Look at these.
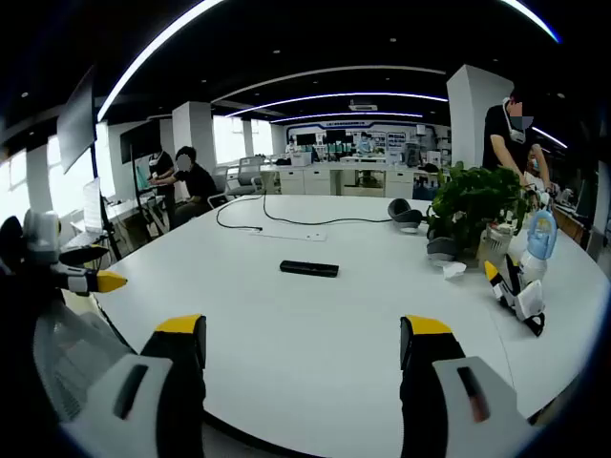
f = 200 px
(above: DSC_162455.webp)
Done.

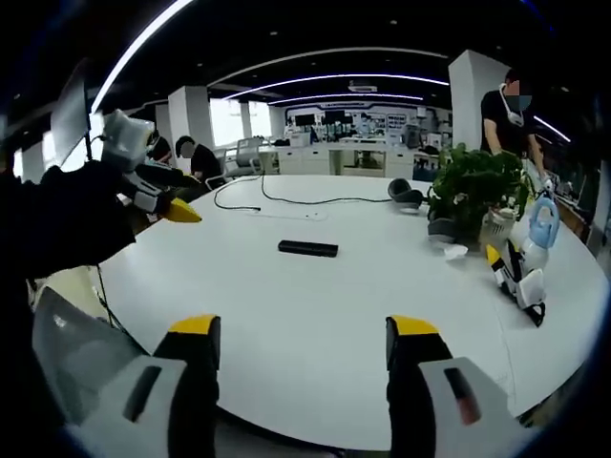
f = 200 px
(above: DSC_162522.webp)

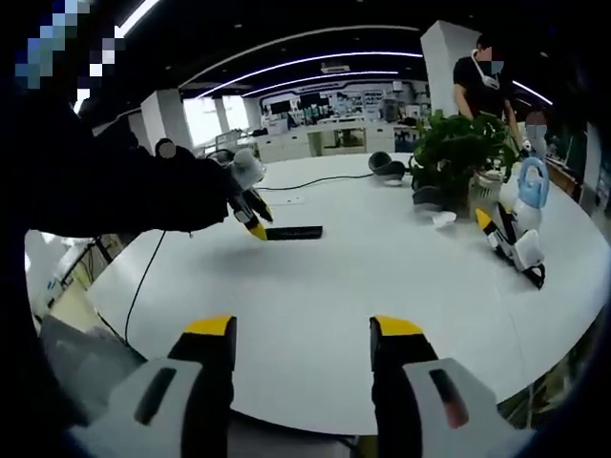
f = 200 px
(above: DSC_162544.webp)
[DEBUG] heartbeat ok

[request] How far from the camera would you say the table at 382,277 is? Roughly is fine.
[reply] Approx. 0.34 m.
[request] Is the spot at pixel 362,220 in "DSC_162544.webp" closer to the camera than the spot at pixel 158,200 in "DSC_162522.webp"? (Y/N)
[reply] N.
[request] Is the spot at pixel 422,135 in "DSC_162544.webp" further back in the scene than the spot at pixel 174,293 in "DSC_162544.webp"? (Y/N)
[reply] Y.
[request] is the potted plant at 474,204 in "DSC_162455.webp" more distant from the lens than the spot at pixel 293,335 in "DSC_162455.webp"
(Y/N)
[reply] Y.
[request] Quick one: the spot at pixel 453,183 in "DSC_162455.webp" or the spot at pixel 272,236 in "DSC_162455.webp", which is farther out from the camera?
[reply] The spot at pixel 272,236 in "DSC_162455.webp".
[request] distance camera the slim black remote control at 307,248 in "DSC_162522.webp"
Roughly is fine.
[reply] Approx. 0.50 m.
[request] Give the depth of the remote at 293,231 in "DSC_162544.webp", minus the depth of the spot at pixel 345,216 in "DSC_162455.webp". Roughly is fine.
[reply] -0.38 m.
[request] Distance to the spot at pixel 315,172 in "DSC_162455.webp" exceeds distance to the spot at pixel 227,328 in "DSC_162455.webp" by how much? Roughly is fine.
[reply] Approx. 2.27 m.
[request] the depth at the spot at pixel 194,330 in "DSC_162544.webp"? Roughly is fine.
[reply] Approx. 0.09 m.
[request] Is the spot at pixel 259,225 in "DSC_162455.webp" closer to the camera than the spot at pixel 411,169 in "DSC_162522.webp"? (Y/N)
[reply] Y.
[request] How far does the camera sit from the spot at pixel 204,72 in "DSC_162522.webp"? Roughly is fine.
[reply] Approx. 2.29 m.
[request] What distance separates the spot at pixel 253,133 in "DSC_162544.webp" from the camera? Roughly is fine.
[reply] Approx. 2.92 m.
